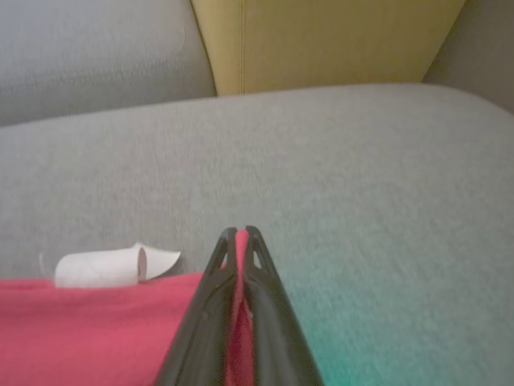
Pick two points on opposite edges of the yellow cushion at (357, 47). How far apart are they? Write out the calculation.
True size: about 31.6 cm
Opposite edges: (206, 47), (439, 47)
Size in the image = 439 - 206 = 233 px
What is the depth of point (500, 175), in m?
0.18
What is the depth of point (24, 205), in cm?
15.4
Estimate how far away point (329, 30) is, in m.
0.29
